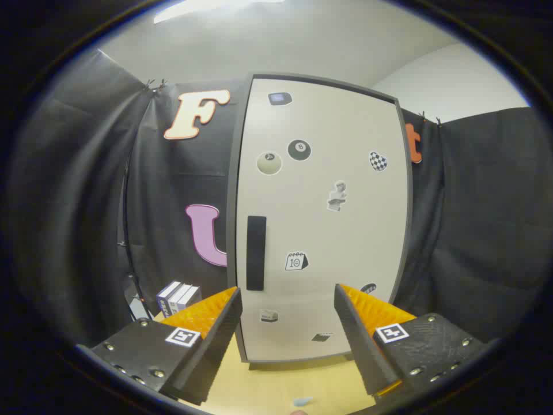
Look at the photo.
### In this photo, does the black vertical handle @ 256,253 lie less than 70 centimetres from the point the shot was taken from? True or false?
true

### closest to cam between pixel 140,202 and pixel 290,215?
pixel 290,215

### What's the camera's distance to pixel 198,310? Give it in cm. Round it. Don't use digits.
ten centimetres

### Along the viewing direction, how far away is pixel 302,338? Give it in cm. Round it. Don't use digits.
thirty-three centimetres

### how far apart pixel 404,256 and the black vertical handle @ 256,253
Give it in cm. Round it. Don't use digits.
thirty-two centimetres

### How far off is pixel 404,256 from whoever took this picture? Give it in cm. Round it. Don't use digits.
thirty-three centimetres

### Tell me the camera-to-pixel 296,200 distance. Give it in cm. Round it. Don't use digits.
thirty-one centimetres

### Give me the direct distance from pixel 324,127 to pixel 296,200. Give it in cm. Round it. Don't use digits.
seventeen centimetres

